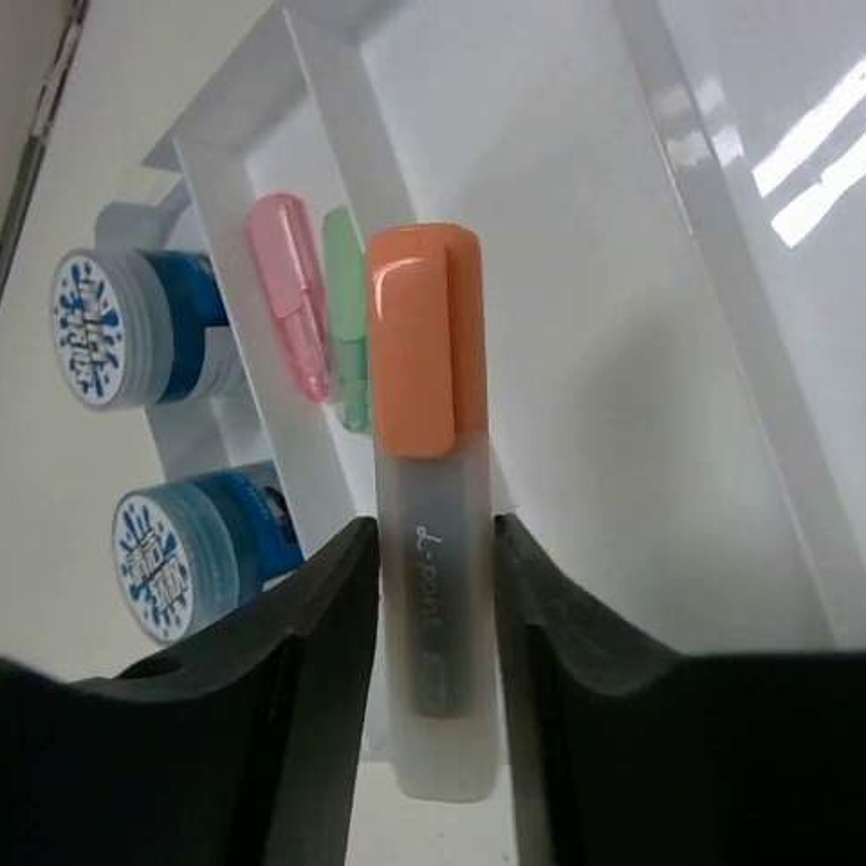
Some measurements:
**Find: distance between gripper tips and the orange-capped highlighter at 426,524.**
around 1.9 cm

